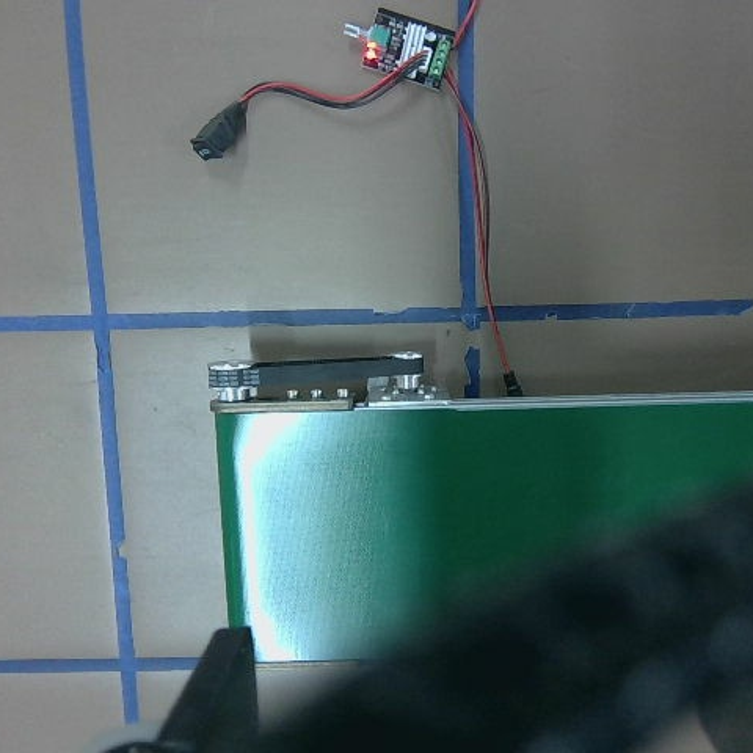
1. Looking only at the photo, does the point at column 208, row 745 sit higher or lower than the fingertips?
In the photo, the point at column 208, row 745 appears lower than the fingertips.
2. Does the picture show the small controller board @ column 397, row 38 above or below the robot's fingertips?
The small controller board @ column 397, row 38 appears above the robot's fingertips in the picture.
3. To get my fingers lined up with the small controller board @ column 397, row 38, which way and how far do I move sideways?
Just about 25 mm left.
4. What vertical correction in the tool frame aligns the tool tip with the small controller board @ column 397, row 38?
Roughly 231 mm up.
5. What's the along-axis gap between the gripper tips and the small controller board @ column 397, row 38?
Still 310 mm.
